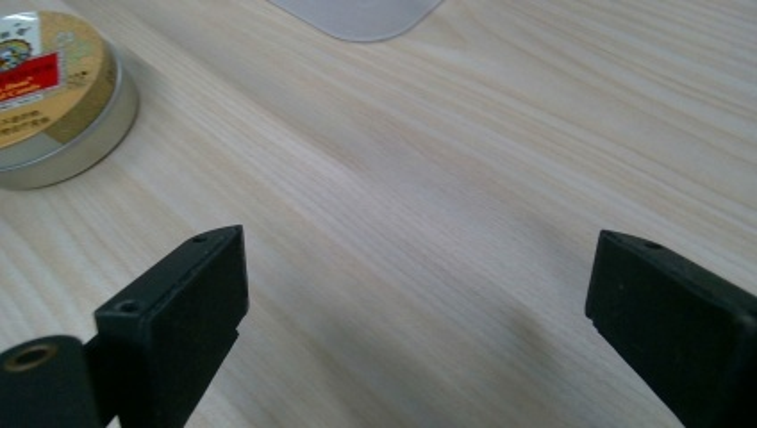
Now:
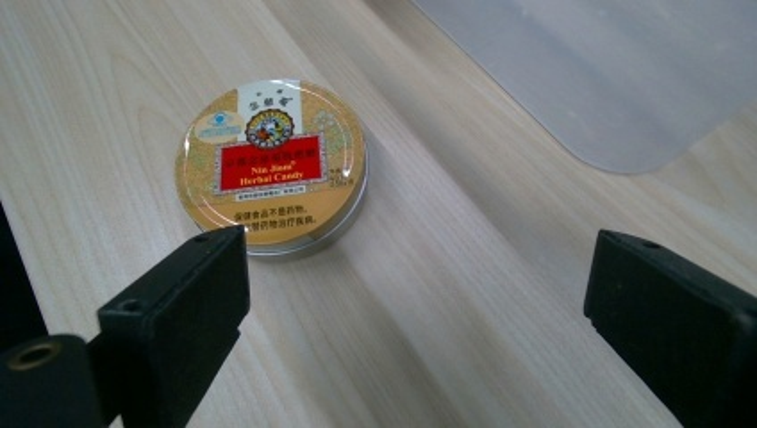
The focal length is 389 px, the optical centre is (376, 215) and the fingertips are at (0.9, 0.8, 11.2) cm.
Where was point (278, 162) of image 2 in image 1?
[14, 81]
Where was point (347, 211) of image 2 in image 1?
[97, 112]
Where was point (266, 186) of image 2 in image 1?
[1, 102]
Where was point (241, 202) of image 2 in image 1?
out of view
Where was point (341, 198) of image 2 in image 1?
[79, 95]
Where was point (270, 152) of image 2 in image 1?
[5, 74]
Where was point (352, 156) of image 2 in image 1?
[91, 60]
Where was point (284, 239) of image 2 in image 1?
[16, 141]
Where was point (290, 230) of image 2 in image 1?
[23, 133]
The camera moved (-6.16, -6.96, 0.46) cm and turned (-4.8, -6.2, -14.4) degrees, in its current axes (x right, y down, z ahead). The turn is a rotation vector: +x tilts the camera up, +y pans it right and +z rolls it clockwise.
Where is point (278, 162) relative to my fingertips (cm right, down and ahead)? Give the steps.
In image 1: (14, 81)
Lens distortion: small
With the camera's turn undone = (14, 81) rotated by (4.8, 6.2, 14.4) degrees = (118, -21)
Shift in y = -21 - 162 = -183 px
Pixels from centre = -21 - 215 = -236 px
Depth = (focal length * move down - pixels from centre * move ahead) / shift = (389 * (-6.96) - (-236) * 0.46) / (-183) = (-2707.44 - (-108.56)) / (-183) = -2598.88 / (-183) = 14.2 cm
Right of the camera = (x - centre x) * depth / focal length = (278 - 376) * 14.2 / 389 = -3.6 cm
Down from the camera = (y - centre y) * depth / focal length = (162 - 215) * 14.2 / 389 = -1.9 cm
Offset = (right, down, depth) - fingertips = (-3.6, -1.9, 14.2) - (0.9, 0.8, 11.2) = (-4.5, -2.7, 3.0) cm
Between the fingers? no
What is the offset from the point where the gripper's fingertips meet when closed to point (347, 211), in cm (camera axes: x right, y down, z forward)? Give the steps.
In image 1: (97, 112)
Lens distortion: small
With the camera's turn undone = (97, 112) rotated by (4.8, 6.2, 14.4) degrees = (185, 25)
Shift in y = 25 - 211 = -186 px
Pixels from centre = 25 - 215 = -190 px
Depth = (focal length * move down - pixels from centre * move ahead) / shift = (389 * (-6.96) - (-190) * 0.46) / (-186) = (-2707.44 - (-87.4)) / (-186) = -2620.04 / (-186) = 14.1 cm
Right of the camera = (x - centre x) * depth / focal length = (347 - 376) * 14.1 / 389 = -1.1 cm
Down from the camera = (y - centre y) * depth / focal length = (211 - 215) * 14.1 / 389 = -0.1 cm
Offset = (right, down, depth) - fingertips = (-1.1, -0.1, 14.1) - (0.9, 0.8, 11.2) = (-2.0, -0.9, 2.9) cm
Between the fingers? no
